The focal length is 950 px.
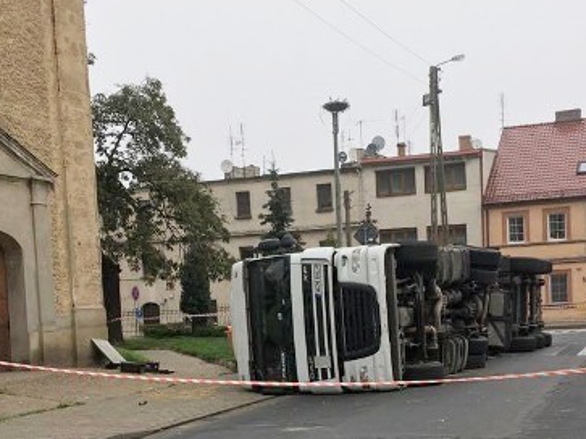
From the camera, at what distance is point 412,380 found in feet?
46.8

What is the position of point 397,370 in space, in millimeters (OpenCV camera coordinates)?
(1541, 2216, 13848)

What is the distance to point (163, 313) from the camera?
51.8m

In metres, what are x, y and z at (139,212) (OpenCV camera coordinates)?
(-4.75, -0.22, 29.39)

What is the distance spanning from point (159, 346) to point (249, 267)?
10.7 meters

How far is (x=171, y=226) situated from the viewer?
30203 millimetres

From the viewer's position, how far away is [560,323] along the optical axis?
140ft

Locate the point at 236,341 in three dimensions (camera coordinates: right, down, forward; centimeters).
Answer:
(-88, 191, 1481)

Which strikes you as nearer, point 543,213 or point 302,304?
point 302,304

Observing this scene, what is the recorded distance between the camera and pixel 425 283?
1486 centimetres

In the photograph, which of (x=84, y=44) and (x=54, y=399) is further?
(x=84, y=44)

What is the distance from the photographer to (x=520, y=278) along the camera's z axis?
22.4m

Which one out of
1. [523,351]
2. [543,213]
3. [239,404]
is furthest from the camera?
[543,213]

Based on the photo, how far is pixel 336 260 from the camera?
1394cm

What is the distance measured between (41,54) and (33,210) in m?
3.19

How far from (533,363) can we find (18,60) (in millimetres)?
11564

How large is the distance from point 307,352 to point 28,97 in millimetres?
8186

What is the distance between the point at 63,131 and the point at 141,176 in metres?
9.91

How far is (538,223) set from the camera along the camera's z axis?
46585 millimetres

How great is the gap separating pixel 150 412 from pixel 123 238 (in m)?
18.3

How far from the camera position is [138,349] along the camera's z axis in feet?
78.0

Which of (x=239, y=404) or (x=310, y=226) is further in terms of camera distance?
(x=310, y=226)

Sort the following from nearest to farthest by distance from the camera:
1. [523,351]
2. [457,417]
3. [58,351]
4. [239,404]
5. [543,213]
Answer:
[457,417] → [239,404] → [58,351] → [523,351] → [543,213]
